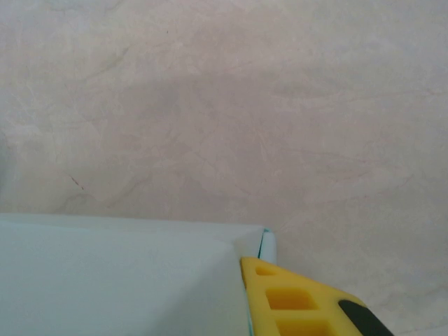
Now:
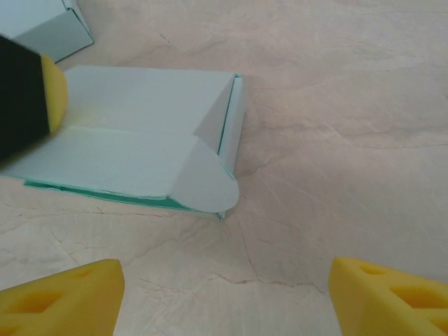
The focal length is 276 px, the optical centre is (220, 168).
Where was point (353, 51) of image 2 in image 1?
[315, 171]
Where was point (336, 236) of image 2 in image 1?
out of view
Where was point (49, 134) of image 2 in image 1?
moved
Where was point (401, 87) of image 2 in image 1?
[390, 223]
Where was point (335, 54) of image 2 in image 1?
[293, 180]
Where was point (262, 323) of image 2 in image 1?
out of view
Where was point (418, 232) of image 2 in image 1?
out of view
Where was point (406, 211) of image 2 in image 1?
out of view
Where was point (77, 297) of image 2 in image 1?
on the gripper
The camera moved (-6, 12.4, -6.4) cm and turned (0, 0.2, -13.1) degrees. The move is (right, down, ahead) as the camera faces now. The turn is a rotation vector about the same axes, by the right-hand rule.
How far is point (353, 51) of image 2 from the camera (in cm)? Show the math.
In image 1: (315, 171)
Lens distortion: small
Corrected for the turn = (315, 171) rotated by (0, -0.2, 13.1) degrees = (311, 192)
Shift in y = 192 − 51 = 141 px
Pixels from centre = 192 − 168 = 24 px
Depth = (focal length × move down − pixels from centre × move ahead) / shift = (276 × 12.4 − 24 × (-6.4)) / 141 = (3422.4 − (-153.6)) / 141 = 3576 / 141 = 25.4 cm
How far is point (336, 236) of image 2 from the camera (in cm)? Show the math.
In image 1: out of view, so can't triangulate
Depth by eye ≈ 19.3 cm
